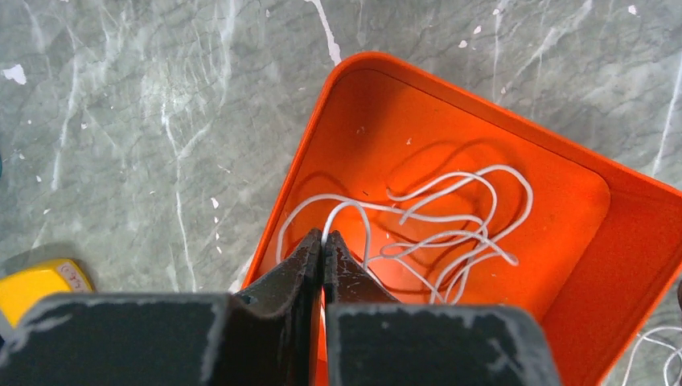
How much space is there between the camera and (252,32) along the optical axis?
0.194 m

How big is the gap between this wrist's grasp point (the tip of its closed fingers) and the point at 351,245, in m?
0.070

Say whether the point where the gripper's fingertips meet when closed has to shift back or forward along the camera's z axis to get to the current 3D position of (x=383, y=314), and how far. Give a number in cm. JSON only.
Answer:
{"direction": "back", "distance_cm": 11.6}

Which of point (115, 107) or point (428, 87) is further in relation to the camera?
point (115, 107)

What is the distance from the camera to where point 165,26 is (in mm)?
194

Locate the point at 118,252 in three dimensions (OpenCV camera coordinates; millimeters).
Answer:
(-143, 37, 223)

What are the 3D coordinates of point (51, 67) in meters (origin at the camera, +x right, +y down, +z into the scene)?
(-0.168, -0.075, 0.200)

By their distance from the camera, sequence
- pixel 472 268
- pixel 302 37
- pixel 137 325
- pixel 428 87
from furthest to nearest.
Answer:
pixel 472 268 > pixel 302 37 > pixel 428 87 > pixel 137 325

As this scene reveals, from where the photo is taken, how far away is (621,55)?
194 millimetres

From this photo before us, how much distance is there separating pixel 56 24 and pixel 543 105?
28.3 centimetres

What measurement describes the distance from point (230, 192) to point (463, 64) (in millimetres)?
157

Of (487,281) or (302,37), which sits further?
(487,281)

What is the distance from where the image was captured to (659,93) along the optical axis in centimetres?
19.8

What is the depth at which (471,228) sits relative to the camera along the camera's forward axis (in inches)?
8.39

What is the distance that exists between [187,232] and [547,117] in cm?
22.9

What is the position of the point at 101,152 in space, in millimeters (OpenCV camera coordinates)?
(-145, -26, 209)

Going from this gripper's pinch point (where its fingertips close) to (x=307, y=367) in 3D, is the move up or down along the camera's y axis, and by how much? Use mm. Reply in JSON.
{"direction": "down", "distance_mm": 22}

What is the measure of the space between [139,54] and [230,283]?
0.148 m

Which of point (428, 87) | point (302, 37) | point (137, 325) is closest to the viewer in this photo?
point (137, 325)

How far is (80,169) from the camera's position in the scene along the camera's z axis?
0.212 m

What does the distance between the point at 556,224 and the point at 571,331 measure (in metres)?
0.062

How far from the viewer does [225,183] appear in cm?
21.2

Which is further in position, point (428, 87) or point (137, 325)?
point (428, 87)

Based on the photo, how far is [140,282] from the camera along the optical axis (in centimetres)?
22.7

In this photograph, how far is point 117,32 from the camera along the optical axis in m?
0.195

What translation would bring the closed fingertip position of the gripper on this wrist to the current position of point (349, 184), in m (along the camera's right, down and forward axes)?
(0.012, -0.024, 0.059)
